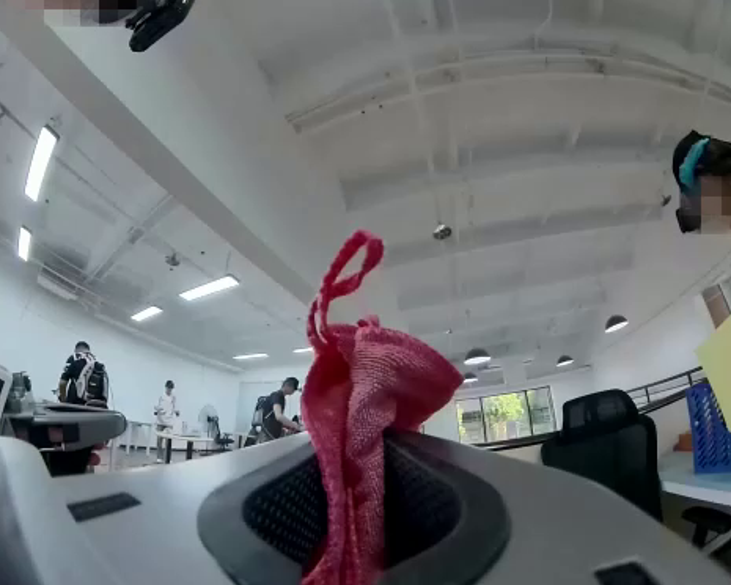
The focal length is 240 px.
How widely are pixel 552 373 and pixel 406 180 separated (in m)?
6.385

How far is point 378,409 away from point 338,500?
0.129 feet

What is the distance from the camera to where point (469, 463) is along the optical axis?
6.4 cm

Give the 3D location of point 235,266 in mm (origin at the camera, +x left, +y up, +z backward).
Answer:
(2155, 459, -3648)

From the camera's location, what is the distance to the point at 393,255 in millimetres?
3833

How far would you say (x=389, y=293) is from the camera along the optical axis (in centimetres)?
452.0

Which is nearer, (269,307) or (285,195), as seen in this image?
(285,195)

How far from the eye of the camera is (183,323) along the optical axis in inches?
198.16

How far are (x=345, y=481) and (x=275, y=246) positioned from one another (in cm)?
160.7

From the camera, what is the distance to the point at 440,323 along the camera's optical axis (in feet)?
17.709

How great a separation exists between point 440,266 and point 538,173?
2039mm

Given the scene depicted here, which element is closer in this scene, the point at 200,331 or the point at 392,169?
the point at 392,169

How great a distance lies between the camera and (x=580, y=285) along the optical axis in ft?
13.497

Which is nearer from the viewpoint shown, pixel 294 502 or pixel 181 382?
pixel 294 502

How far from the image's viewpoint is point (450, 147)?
7.497ft

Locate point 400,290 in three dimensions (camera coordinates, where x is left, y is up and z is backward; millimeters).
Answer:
(-661, 50, -4517)

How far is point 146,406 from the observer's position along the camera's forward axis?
3.934 metres
